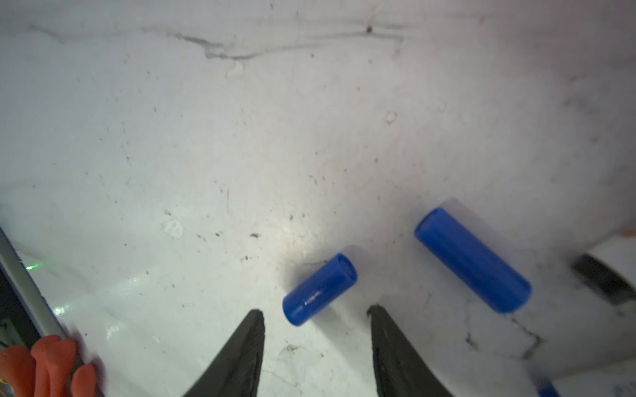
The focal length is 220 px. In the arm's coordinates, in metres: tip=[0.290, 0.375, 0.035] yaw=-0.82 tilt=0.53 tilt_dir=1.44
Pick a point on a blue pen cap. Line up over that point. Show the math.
Blue pen cap: at (334, 277)
Where the gripper would land: (312, 318)
Offset right in the image ≈ 0.009 m
Offset up in the image ≈ 0.019 m
Image right, in the arm's axes = (cos(yaw), sin(yaw)) = (cos(-0.82), sin(-0.82)) = (0.682, -0.731)
Image up, in the arm's axes = (-sin(yaw), cos(yaw)) = (0.731, 0.682)
Move = offset right × image right + offset up × image up = 0.009 × (0.682, -0.731) + 0.019 × (0.731, 0.682) = (0.020, 0.006) m
Goal = tip + move = (0.290, 0.375) + (0.020, 0.006) = (0.310, 0.381) m
Distance to move = √(0.020² + 0.006²) = 0.021 m
Lined up to begin with (within 0.02 m)? 0.021 ≥ 0.02, so no
